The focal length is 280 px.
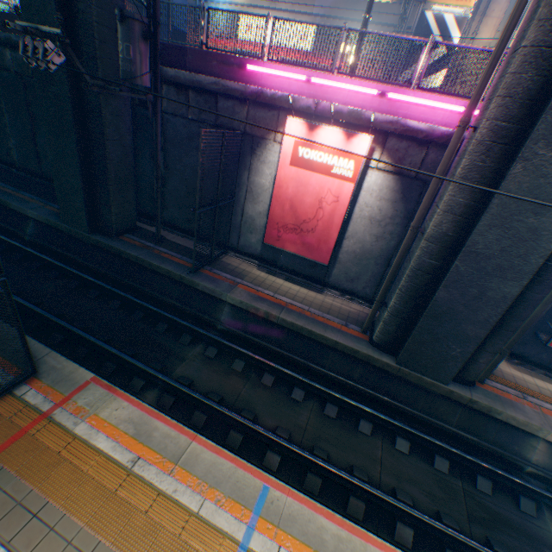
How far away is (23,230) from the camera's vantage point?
40.7 feet

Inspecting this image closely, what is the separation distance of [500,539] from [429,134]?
10.0m

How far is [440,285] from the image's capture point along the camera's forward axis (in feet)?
23.2

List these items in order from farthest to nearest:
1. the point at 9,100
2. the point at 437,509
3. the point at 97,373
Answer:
the point at 9,100, the point at 97,373, the point at 437,509

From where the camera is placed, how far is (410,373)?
8281mm

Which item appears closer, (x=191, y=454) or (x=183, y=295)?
(x=191, y=454)

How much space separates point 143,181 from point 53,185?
6286 millimetres

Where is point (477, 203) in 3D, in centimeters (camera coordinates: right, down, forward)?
(462, -167, 633)

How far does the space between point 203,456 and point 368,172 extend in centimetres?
892

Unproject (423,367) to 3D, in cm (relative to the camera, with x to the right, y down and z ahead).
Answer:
(432, 270, 811)

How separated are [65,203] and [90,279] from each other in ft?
11.4

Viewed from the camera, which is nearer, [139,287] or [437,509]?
[437,509]

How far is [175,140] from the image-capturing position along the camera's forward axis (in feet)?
36.5

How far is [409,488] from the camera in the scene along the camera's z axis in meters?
6.59

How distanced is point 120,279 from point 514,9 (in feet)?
43.2

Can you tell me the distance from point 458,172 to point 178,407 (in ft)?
29.2

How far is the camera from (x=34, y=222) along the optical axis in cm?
1228

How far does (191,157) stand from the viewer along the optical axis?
1119 centimetres

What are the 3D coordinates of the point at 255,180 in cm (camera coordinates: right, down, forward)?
(-78, -365, 1057)

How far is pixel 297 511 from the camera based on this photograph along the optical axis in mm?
4734

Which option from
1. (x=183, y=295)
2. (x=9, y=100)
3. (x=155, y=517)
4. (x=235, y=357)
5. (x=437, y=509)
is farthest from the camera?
(x=9, y=100)

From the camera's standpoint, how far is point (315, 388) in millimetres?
8289

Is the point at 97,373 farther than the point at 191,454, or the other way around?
the point at 97,373
